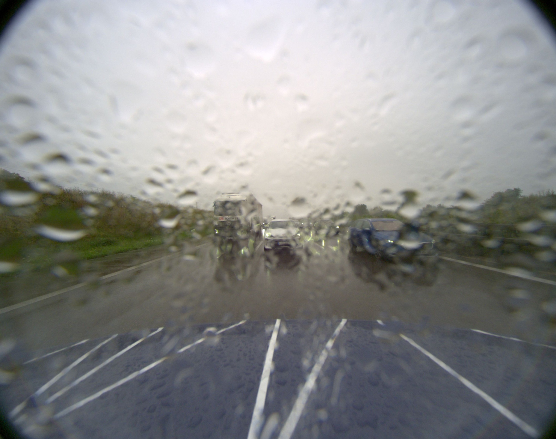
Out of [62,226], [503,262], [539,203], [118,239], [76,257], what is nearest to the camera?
[503,262]

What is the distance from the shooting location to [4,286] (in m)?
6.16

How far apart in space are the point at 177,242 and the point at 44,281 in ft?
36.1

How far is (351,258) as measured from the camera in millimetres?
7999

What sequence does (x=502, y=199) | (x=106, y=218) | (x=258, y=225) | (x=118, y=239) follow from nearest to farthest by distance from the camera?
(x=118, y=239), (x=106, y=218), (x=258, y=225), (x=502, y=199)

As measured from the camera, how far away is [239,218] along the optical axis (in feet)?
47.0

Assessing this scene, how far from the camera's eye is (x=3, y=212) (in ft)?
33.9

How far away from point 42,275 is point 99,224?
30.5ft

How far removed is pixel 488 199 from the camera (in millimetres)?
72953

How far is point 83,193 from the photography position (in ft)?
60.7

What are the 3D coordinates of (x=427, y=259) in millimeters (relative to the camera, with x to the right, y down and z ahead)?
(4732, 1189, 6227)

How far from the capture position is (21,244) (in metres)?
9.51

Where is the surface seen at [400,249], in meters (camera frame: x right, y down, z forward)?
(3.90, 0.89, 6.26)

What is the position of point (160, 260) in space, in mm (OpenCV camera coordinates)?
(-5387, 1750, 8907)

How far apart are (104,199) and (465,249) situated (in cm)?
2648

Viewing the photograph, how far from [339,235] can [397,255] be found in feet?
39.1

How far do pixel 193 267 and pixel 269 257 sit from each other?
309 centimetres

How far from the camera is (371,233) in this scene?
766cm

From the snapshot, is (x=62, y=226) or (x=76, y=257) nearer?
(x=76, y=257)

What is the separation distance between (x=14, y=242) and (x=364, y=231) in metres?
16.1

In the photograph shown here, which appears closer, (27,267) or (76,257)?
(27,267)

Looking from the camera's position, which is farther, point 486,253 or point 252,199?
point 252,199

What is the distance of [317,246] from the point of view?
11.5 metres
